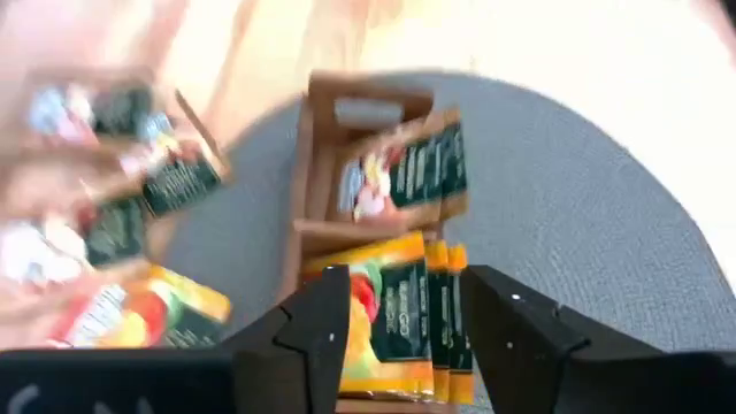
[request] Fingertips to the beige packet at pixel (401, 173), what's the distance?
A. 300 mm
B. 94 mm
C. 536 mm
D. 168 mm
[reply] B
